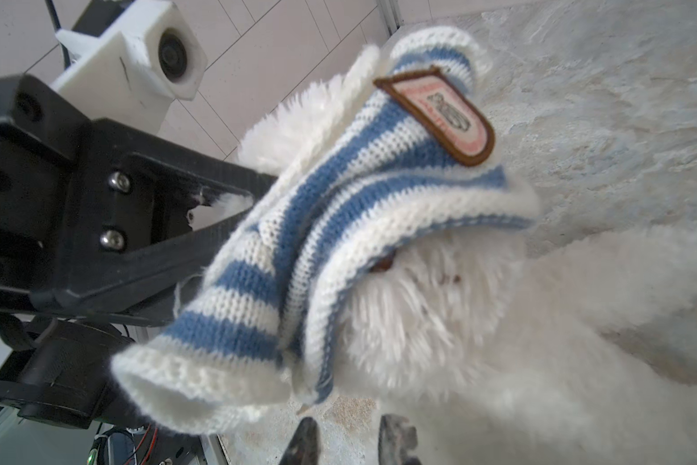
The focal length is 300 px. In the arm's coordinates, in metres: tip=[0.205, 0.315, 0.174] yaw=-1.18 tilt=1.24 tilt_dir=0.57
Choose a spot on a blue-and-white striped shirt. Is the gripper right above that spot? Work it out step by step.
Blue-and-white striped shirt: pixel (300, 204)
Spot straight below the gripper: (339, 434)
Offset right in the image: about 0.019 m (as if seen from straight overhead; perspective puts the point's pixel left of the landing spot)
Offset up in the image: about 0.035 m
Image right, in the arm's axes = (cos(yaw), sin(yaw)) = (cos(-1.18), sin(-1.18)) = (0.381, -0.925)
Image up, in the arm's axes = (-sin(yaw), cos(yaw)) = (0.925, 0.381)
Move = offset right * image right + offset up * image up = 0.019 * (0.381, -0.925) + 0.035 * (0.925, 0.381) = (0.040, -0.004) m
Target = tip + move = (0.205, 0.315) + (0.040, -0.004) = (0.245, 0.311) m
Length of the move = sqrt(0.040^2 + (-0.004)^2) = 0.040 m
Lined up (within 0.02 m)? 0.040 >= 0.02, so no
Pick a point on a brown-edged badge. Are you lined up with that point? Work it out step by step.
Brown-edged badge: pixel (440, 112)
Spot straight below the gripper: (339, 434)
Offset right in the image: about 0.056 m
Offset up in the image: about 0.053 m
Image right, in the arm's axes = (cos(yaw), sin(yaw)) = (cos(-1.18), sin(-1.18)) = (0.381, -0.925)
Image up, in the arm's axes = (-sin(yaw), cos(yaw)) = (0.925, 0.381)
Move = offset right * image right + offset up * image up = 0.056 * (0.381, -0.925) + 0.053 * (0.925, 0.381) = (0.070, -0.032) m
Target = tip + move = (0.205, 0.315) + (0.070, -0.032) = (0.275, 0.283) m
Length of the move = sqrt(0.070^2 + (-0.032)^2) = 0.077 m
Lined up (within 0.02 m)? 0.077 >= 0.02, so no
